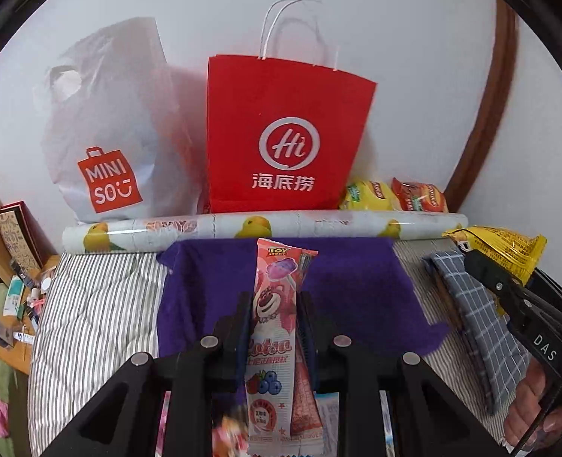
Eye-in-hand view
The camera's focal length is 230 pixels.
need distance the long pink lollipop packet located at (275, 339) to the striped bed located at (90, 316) About 297 mm.
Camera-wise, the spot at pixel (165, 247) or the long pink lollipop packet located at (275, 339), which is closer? The long pink lollipop packet located at (275, 339).
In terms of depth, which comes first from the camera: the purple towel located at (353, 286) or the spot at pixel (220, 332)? The spot at pixel (220, 332).
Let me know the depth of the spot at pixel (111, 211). About 274 mm.
